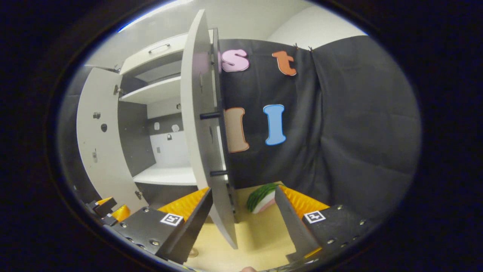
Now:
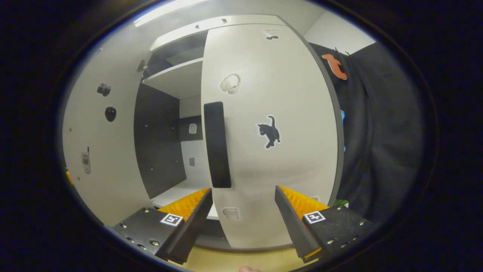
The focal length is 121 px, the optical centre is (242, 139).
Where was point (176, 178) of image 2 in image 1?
[148, 162]
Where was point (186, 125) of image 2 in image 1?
[152, 123]
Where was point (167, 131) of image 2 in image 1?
[139, 130]
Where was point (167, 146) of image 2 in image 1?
[140, 140]
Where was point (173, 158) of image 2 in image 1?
[145, 148]
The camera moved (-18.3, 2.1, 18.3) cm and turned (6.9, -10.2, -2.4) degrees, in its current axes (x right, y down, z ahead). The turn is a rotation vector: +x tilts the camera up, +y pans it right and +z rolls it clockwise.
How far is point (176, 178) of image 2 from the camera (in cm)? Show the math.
Match in image 1: (148, 162)
Lens distortion: too large to triangulate
Depth ≈ 43.6 cm
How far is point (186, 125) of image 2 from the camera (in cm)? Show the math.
Match in image 1: (152, 123)
Lens distortion: too large to triangulate
Depth ≈ 51.8 cm
